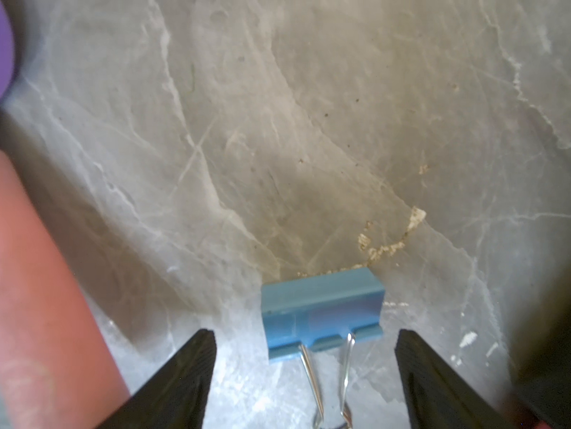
### Is the pink handle located at (61, 385) positioned to the left or right of the gripper in this frame?
Easy: left.

